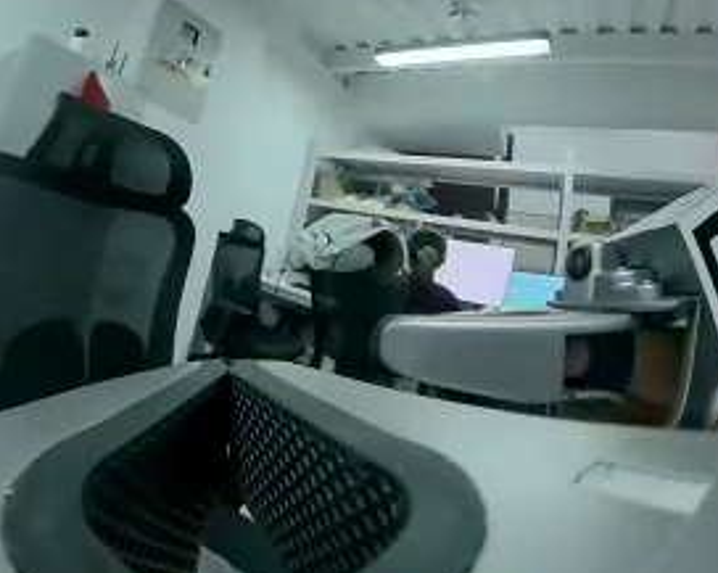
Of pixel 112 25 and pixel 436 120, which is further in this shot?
pixel 436 120

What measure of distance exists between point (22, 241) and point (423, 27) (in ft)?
10.15

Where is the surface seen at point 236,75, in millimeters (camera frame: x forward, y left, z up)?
(1968, 649, 1185)

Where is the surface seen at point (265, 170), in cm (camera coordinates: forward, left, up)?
(273.9, 64.7, 81.7)

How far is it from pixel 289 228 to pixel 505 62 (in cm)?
223.2

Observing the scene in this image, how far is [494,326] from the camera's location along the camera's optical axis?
0.17 meters

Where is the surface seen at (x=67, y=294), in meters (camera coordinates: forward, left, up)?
(0.549, 0.461, -0.043)

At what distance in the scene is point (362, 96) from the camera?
361.8 centimetres

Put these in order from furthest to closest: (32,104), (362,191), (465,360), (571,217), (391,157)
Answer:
1. (362,191)
2. (391,157)
3. (571,217)
4. (32,104)
5. (465,360)

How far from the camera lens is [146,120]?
1.54 m

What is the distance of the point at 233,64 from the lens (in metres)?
1.93

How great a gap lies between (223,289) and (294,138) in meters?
1.38

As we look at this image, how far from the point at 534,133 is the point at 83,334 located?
4037 mm

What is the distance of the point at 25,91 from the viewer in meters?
0.79

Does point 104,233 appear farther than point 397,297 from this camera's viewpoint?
No

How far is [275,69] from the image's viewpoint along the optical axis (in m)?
2.56

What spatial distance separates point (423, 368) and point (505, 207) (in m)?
4.04

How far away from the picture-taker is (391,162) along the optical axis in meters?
3.00

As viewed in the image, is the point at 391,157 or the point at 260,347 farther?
the point at 391,157

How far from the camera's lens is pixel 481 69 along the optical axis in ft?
10.44

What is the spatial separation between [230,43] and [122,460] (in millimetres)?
2339

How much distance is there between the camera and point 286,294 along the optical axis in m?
2.63

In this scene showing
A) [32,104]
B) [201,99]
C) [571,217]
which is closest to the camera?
[32,104]
